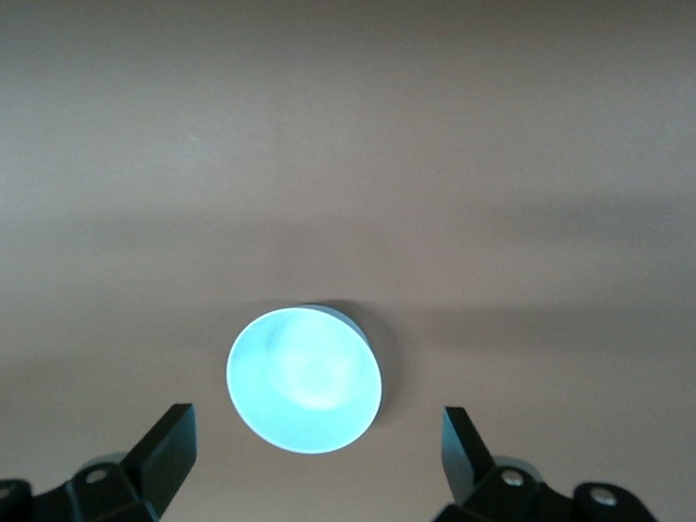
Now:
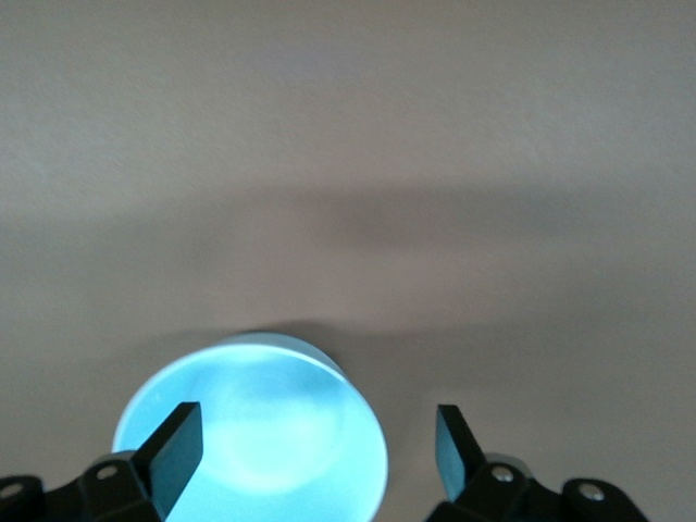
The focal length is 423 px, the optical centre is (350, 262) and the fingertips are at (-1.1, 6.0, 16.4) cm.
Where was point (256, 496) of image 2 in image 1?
[305, 408]
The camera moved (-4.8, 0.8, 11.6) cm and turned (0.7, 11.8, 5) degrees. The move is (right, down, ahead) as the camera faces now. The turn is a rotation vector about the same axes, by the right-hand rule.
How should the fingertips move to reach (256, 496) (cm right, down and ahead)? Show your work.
Same point in image 1: (305, 408)
Lens distortion: small
With the camera's turn undone = (305, 408) rotated by (-0.7, -11.8, -5) degrees = (227, 427)
Disparity in y = 427 - 496 = -69 px
Pixels from centre = 427 - 262 = 165 px
Depth = (focal length · move down - pixels from centre · move ahead) / disparity = (423 · 0.8 - 165 · 11.6) / (-69) = (338.4 - 1914) / (-69) = -1575.6 / (-69) = 22.8 cm
Right of the camera ≈ -5.2 cm
Down from the camera ≈ 12.8 cm
From the fingertips = (right, down, depth) - fingertips = (-5.2, 12.8, 22.8) - (-1.1, 6.0, 16.4) = (-4.1, 6.8, 6.4) cm
Between the fingers? no
